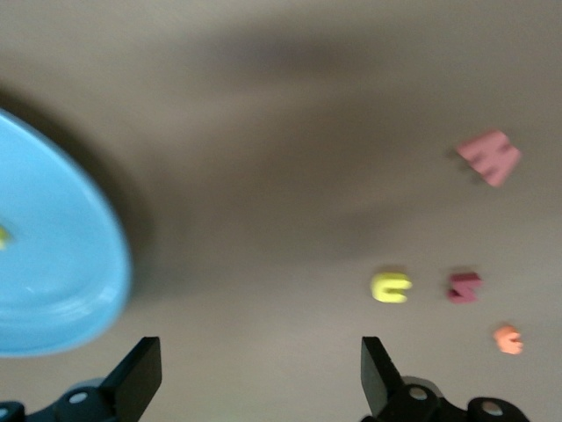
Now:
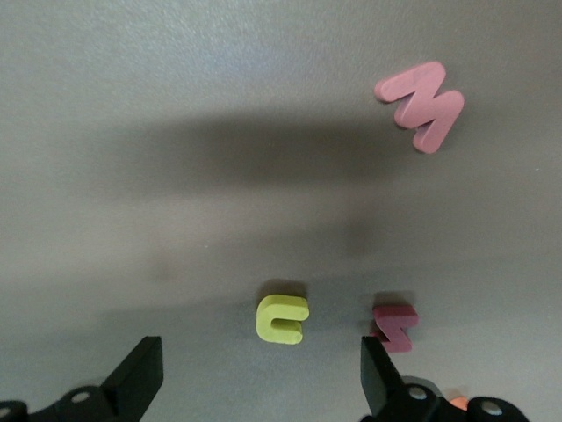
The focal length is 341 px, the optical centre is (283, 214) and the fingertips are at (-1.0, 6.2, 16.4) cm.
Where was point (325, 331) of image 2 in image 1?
[417, 292]
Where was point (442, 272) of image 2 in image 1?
[499, 252]
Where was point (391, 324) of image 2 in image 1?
[462, 286]
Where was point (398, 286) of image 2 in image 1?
[467, 262]
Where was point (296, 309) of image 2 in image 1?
[400, 282]
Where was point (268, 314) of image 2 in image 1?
[381, 286]
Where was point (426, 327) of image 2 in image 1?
[486, 285]
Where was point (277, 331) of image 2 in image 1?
[388, 295]
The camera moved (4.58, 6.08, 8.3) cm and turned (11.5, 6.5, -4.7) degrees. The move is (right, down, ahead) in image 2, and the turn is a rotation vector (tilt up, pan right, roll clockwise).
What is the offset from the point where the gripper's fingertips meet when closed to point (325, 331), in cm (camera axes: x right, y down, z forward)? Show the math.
Match in image 1: (417, 292)
Lens distortion: small
Corrected for the turn = (417, 292) rotated by (-11.5, -6.5, 4.7) degrees = (372, 374)
Shift in x = 372 − 325 = 47 px
Pixels from centre = 372 − 283 = 89 px
Depth = (focal length × move right − pixels from centre × move ahead) / shift = (341 × 4.58 − 89 × 8.3) / 47 = (1561.78 − 738.7) / 47 = 823.08 / 47 = 17.5 cm
Right of the camera = (x − centre x) × depth / focal length = (325 − 283) × 17.5 / 341 = 2.2 cm
Down from the camera = (y − centre y) × depth / focal length = (331 − 214) × 17.5 / 341 = 6.0 cm
Offset = (right, down, depth) − fingertips = (2.2, 6.0, 17.5) − (-1.0, 6.2, 16.4) = (3.2, -0.2, 1.1) cm
Between the fingers? maybe
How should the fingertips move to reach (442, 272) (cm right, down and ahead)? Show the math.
Match in image 1: (499, 252)
Lens distortion: small
Corrected for the turn = (499, 252) rotated by (-11.5, -6.5, 4.7) degrees = (450, 335)
Shift in y = 335 − 272 = 63 px
Pixels from centre = 335 − 214 = 121 px
Depth = (focal length × move down − pixels from centre × move ahead) / shift = (341 × 6.08 − 121 × 8.3) / 63 = (2073.28 − 1004.3) / 63 = 1068.98 / 63 = 17.0 cm
Right of the camera = (x − centre x) × depth / focal length = (442 − 283) × 17.0 / 341 = 7.9 cm
Down from the camera = (y − centre y) × depth / focal length = (272 − 214) × 17.0 / 341 = 2.9 cm
Offset = (right, down, depth) − fingertips = (7.9, 2.9, 17.0) − (-1.0, 6.2, 16.4) = (8.9, -3.3, 0.6) cm
Between the fingers? no
